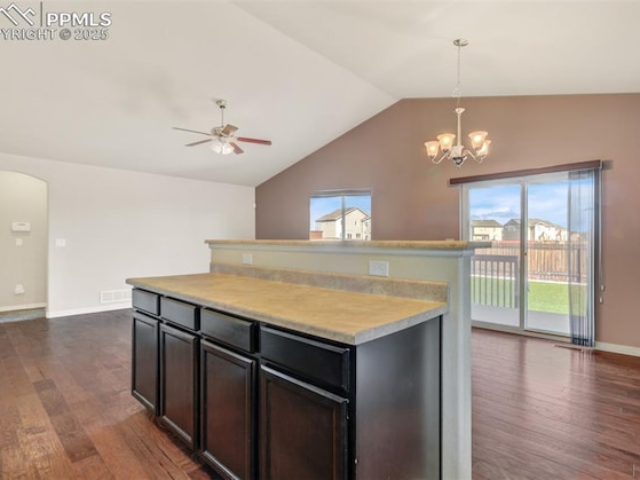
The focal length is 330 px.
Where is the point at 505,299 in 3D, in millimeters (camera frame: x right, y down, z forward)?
(2557, 818, 4456)

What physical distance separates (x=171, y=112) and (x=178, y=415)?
398cm

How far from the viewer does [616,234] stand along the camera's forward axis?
3.56 metres

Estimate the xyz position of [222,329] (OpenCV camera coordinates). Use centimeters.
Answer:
(-46, 43, 162)

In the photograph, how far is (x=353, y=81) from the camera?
471 cm

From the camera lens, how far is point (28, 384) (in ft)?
9.48

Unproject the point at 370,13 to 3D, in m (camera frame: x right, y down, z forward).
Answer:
(0.45, -1.98, 2.89)

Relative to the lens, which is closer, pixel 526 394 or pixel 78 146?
pixel 526 394

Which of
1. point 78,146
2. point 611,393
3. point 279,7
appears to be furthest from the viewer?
point 78,146

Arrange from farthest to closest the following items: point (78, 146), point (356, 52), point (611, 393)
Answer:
1. point (78, 146)
2. point (356, 52)
3. point (611, 393)

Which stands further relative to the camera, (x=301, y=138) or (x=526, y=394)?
(x=301, y=138)

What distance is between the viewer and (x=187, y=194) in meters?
6.77

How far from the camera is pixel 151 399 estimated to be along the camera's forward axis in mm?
2222

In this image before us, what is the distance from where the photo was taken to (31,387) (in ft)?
9.26

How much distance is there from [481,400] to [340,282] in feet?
5.23

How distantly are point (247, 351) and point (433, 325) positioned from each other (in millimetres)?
844

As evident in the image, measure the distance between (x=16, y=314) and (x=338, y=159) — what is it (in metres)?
5.91

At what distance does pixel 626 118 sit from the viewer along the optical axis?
3494mm

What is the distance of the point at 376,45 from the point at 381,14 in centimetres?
66

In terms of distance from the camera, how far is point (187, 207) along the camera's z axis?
677cm

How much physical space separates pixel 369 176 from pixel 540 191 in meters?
2.70

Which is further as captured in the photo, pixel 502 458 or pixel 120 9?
pixel 120 9

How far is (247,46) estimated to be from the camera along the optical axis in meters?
3.67
